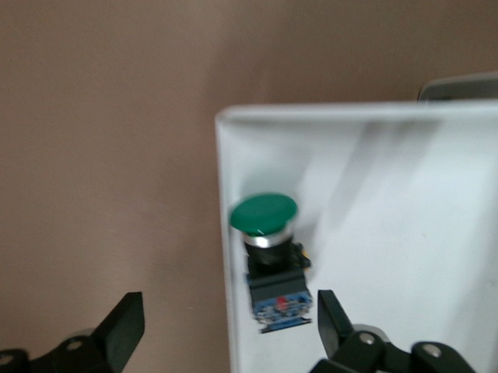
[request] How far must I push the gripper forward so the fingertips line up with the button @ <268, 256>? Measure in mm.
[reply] 31 millimetres ahead.
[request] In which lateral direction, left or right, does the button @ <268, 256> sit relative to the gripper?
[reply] For the button @ <268, 256>, it's right.
